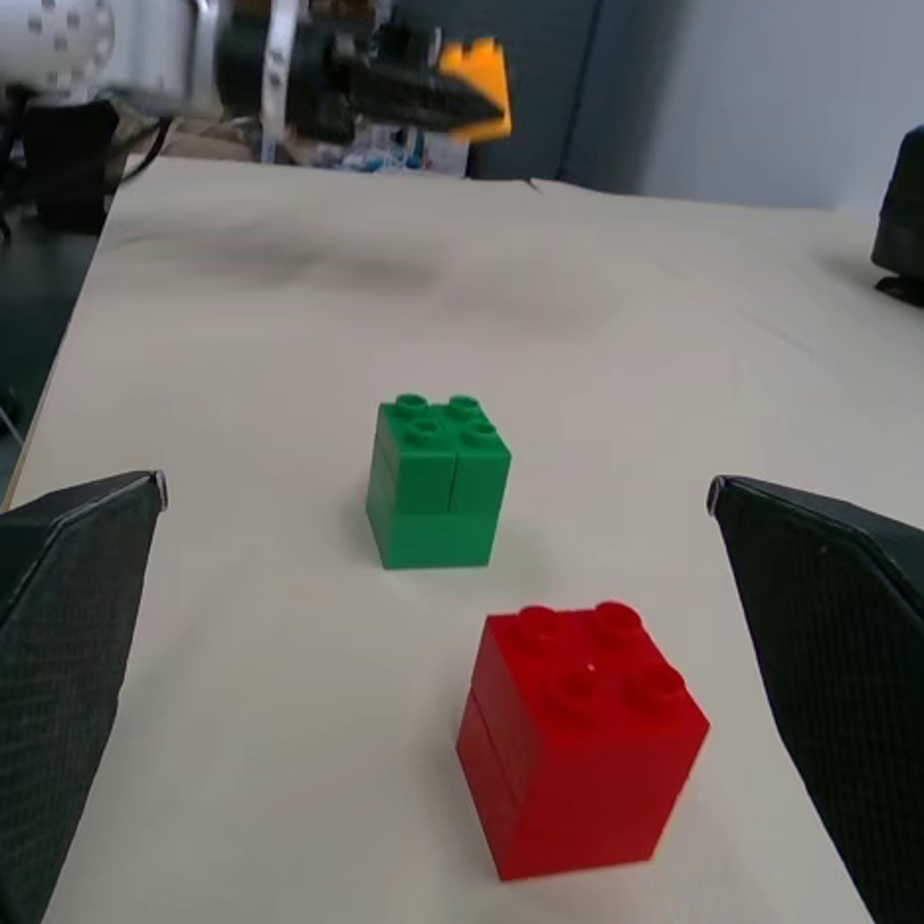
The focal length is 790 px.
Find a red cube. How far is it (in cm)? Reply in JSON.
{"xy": [584, 731], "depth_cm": 13.0}
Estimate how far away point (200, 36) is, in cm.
35.5
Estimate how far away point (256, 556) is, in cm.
22.4
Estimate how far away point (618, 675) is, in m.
0.142
